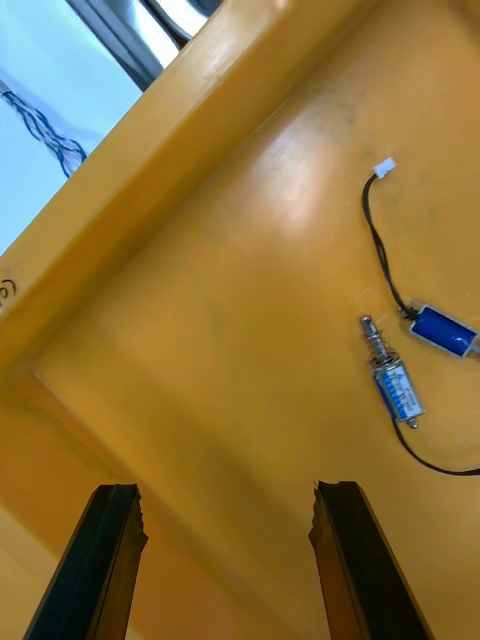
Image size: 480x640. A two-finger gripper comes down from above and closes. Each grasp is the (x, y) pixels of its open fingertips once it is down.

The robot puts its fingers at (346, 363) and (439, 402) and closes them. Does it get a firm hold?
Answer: Yes

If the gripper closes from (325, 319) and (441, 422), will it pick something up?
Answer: Yes

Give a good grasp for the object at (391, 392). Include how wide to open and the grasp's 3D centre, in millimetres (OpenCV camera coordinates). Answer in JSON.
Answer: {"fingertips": [[350, 382], [425, 356]], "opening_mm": 37, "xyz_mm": [77, 29, 192]}

